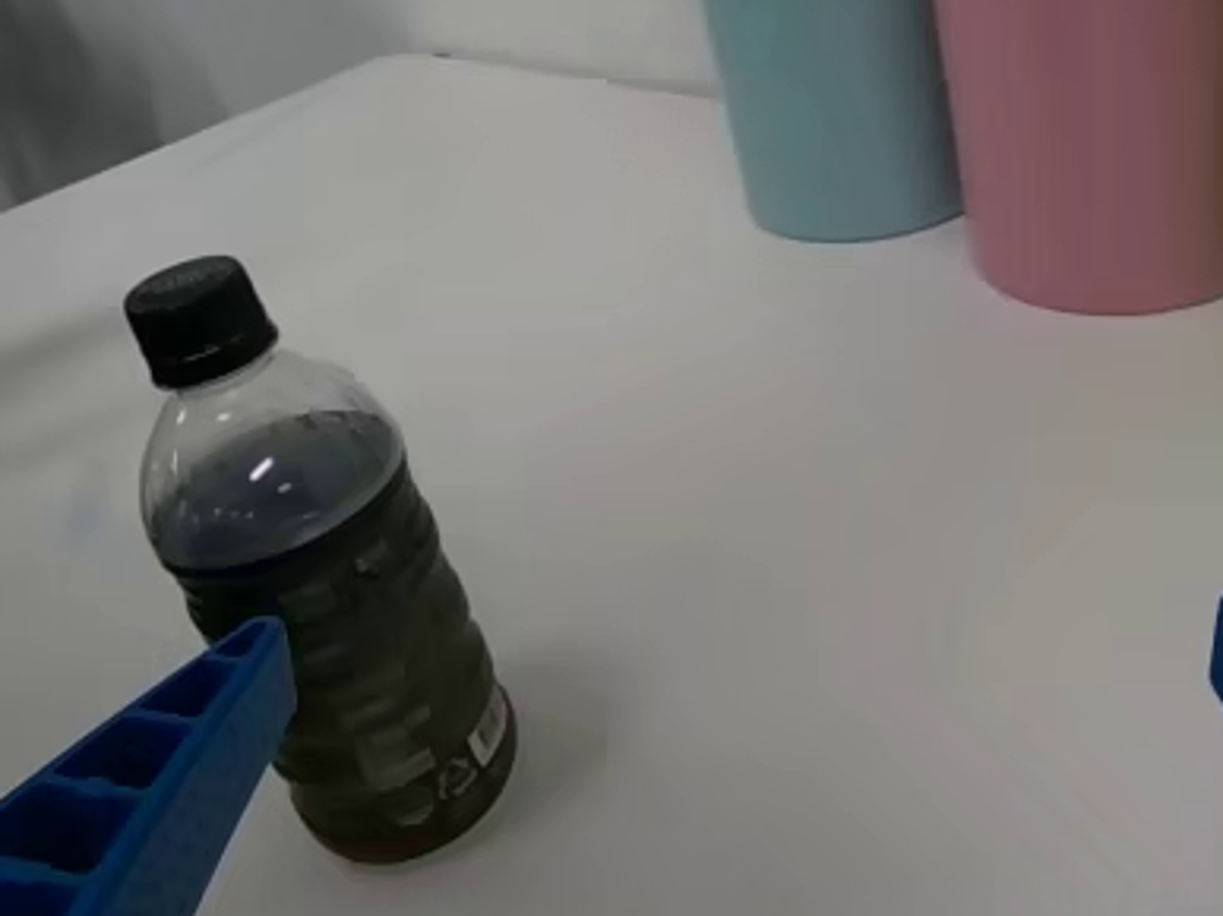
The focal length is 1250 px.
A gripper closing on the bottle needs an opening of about 0.065 meters.
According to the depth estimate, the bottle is 0.315 meters from the camera.
